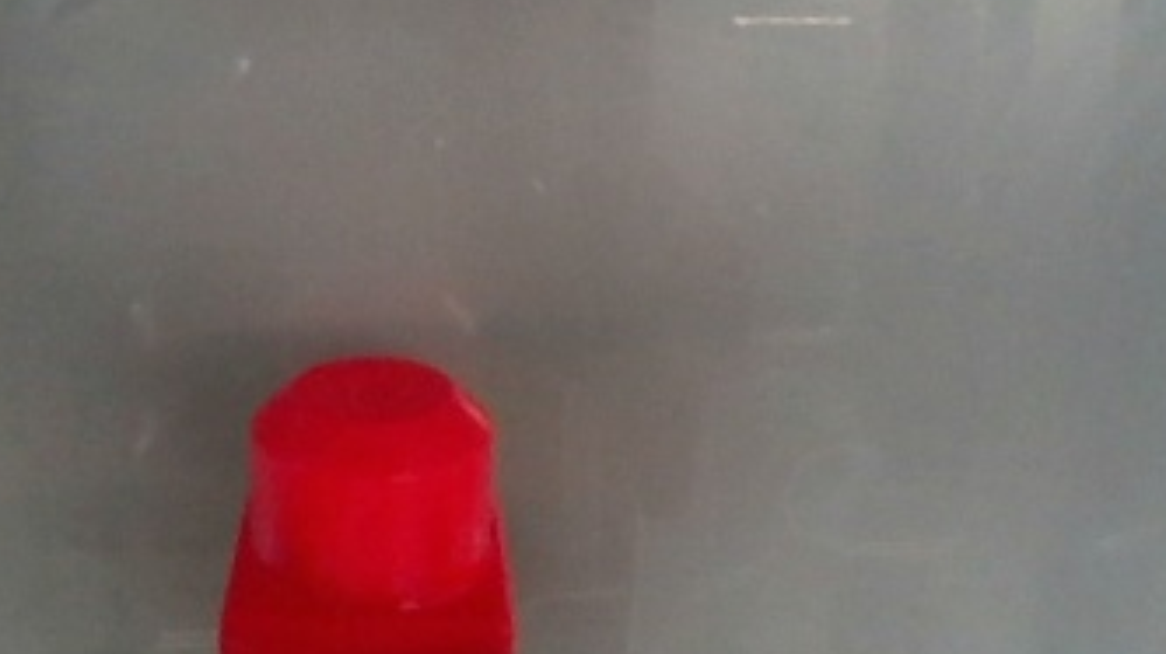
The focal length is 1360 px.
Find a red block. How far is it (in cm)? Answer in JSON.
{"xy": [365, 610], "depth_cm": 14.2}
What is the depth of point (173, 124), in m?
0.159
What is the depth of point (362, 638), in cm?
14.0
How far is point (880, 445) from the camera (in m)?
0.176
